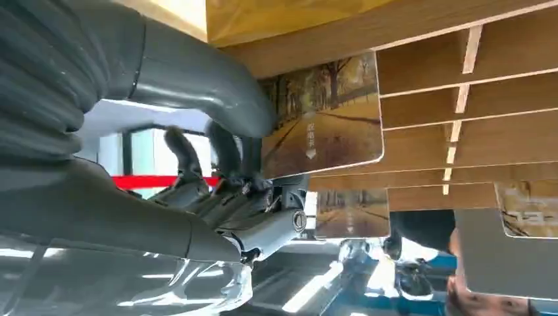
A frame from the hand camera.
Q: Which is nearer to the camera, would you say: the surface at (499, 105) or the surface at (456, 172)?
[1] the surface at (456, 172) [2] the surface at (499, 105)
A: 2
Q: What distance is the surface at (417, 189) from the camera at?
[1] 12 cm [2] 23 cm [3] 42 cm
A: 2
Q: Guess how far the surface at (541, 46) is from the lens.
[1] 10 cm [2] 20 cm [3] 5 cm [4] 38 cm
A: 1
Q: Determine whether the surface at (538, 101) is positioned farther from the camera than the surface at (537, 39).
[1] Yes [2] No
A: 1
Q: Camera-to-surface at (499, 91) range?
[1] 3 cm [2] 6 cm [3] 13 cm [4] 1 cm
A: 3
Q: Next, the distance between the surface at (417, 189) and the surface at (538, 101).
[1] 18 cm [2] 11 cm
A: 2
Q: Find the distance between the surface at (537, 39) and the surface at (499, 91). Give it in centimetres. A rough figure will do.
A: 3 cm.
